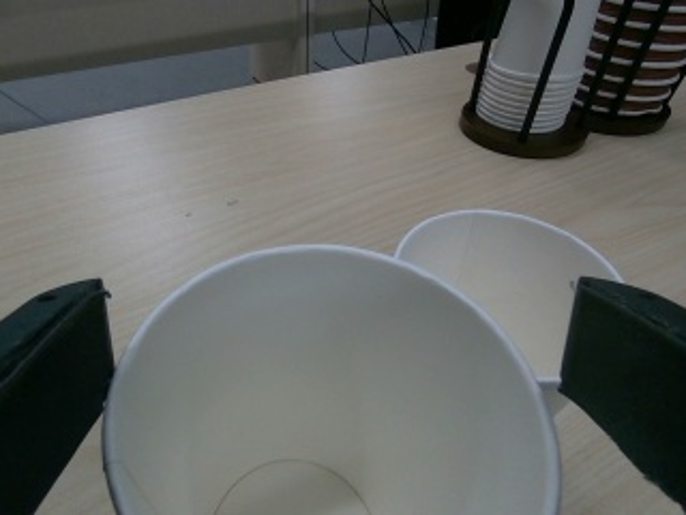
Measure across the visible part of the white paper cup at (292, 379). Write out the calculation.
Real size ≈ 7.8 cm
Opposite edges: (114, 379), (532, 379)
Size in pixels = 532 - 114 = 418 px
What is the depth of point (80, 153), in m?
0.390
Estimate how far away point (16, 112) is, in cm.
174.8
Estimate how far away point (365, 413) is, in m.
0.139
